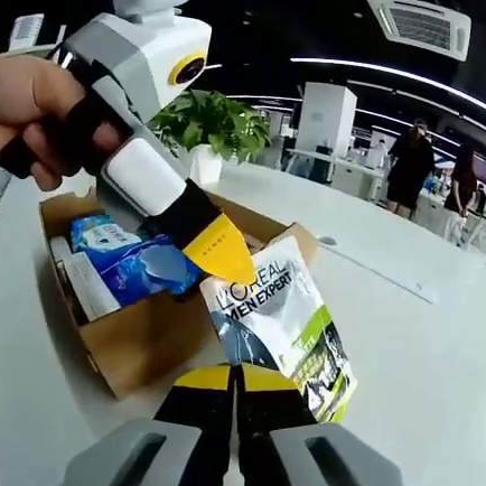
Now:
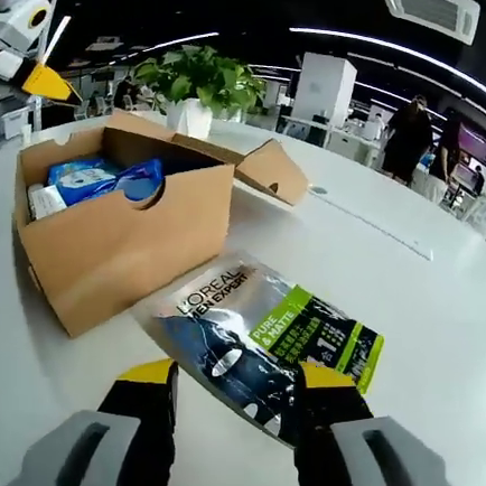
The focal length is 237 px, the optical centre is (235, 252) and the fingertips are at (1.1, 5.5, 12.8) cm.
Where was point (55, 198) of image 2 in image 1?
[90, 271]
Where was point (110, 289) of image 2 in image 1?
[154, 362]
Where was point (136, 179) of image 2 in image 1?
[160, 245]
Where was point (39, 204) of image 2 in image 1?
[74, 276]
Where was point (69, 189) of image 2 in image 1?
[97, 253]
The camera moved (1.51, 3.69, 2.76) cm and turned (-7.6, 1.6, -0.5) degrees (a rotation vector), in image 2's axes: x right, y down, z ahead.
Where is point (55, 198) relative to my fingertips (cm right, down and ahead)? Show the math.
Same point in image 1: (90, 271)
Lens distortion: too large to triangulate
Estimated depth ≈ 15.3 cm
Right of the camera ≈ -15.1 cm
Down from the camera ≈ -4.5 cm
From the fingertips = (right, down, depth) - fingertips = (-15.1, -4.5, 15.3) - (1.1, 5.5, 12.8) = (-16.2, -10.0, 2.5) cm
Is that point where the fingertips would close? no
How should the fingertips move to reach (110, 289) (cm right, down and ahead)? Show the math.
Same point in image 1: (154, 362)
Lens distortion: too large to triangulate
Estimated depth ≈ 14.0 cm
Right of the camera ≈ -8.3 cm
Down from the camera ≈ 2.4 cm
From the fingertips = (right, down, depth) - fingertips = (-8.3, 2.4, 14.0) - (1.1, 5.5, 12.8) = (-9.4, -3.1, 1.2) cm
Is that point where the fingertips would close? no
